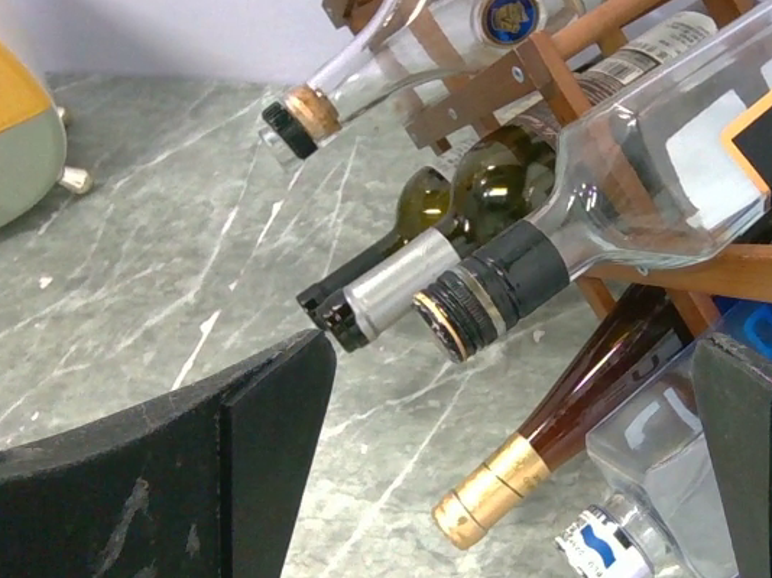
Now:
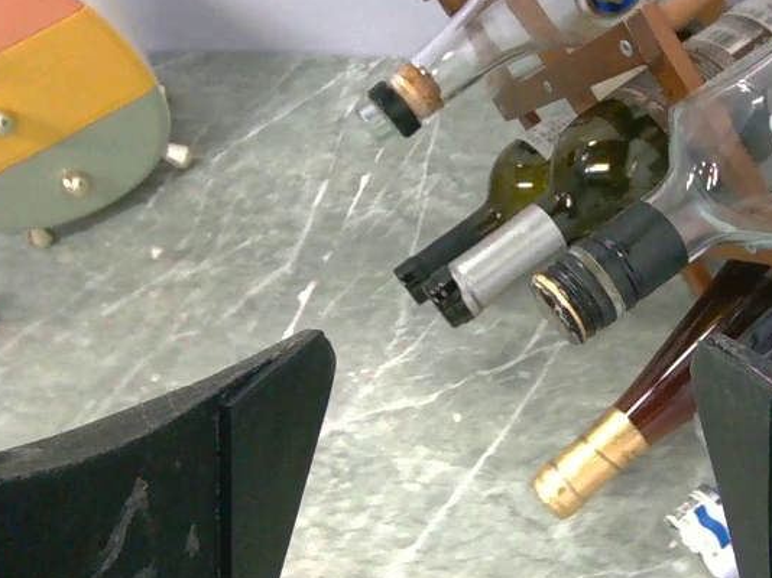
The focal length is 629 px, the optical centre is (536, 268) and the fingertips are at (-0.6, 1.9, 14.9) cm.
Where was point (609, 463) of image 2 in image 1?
[510, 490]
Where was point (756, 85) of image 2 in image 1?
[633, 108]
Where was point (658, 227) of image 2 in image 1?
[539, 246]
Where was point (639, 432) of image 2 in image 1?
[541, 458]
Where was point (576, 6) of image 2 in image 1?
[473, 33]
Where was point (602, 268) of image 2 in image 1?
[480, 285]
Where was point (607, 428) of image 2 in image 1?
[509, 454]
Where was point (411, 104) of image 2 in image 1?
[306, 126]
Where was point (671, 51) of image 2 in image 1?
[560, 77]
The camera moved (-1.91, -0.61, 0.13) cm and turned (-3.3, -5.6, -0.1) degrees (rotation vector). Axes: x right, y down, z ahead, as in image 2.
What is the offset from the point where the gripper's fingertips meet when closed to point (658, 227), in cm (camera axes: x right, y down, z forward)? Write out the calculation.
Match in image 1: (539, 246)
Lens distortion: small
Without the rotation = (539, 246) rotated by (3.3, 5.6, 0.1) degrees = (601, 209)
Disparity in x = 601 - 658 = -57 px
Pixels from centre = 601 - 536 = 65 px
Depth = (focal length * move right - pixels from centre * move ahead) / disparity = (629 * (-1.91) - 65 * 0.13) / (-57) = (-1201.39 - 8.45) / (-57) = -1209.84 / (-57) = 21.2 cm
Right of the camera = (x - centre x) * depth / focal length = (658 - 536) * 21.2 / 629 = 4.1 cm
Down from the camera = (y - centre y) * depth / focal length = (227 - 268) * 21.2 / 629 = -1.4 cm
From the fingertips = (right, down, depth) - fingertips = (4.1, -1.4, 21.2) - (-0.6, 1.9, 14.9) = (4.7, -3.3, 6.3) cm
Would closing now pinch that exact spot? no
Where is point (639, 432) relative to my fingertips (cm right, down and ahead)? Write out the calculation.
Match in image 1: (541, 458)
Lens distortion: small
Without the rotation = (541, 458) rotated by (3.3, 5.6, 0.1) degrees = (602, 420)
Disparity in x = 602 - 639 = -37 px
Pixels from centre = 602 - 536 = 66 px
Depth = (focal length * move right - pixels from centre * move ahead) / disparity = (629 * (-1.91) - 66 * 0.13) / (-37) = (-1201.39 - 8.58) / (-37) = -1209.97 / (-37) = 32.7 cm
Right of the camera = (x - centre x) * depth / focal length = (639 - 536) * 32.7 / 629 = 5.4 cm
Down from the camera = (y - centre y) * depth / focal length = (432 - 268) * 32.7 / 629 = 8.5 cm
From the fingertips = (right, down, depth) - fingertips = (5.4, 8.5, 32.7) - (-0.6, 1.9, 14.9) = (6.0, 6.6, 17.8) cm
Would closing now pinch that exact spot? no
